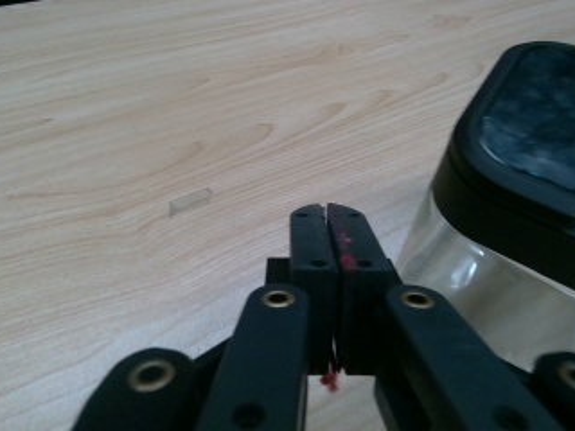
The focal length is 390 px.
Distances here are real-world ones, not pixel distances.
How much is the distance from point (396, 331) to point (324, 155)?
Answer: 15.7 cm
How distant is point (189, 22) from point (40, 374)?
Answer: 27.3 cm
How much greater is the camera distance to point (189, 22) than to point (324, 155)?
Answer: 9.5 cm
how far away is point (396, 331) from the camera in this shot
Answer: 6.7 cm
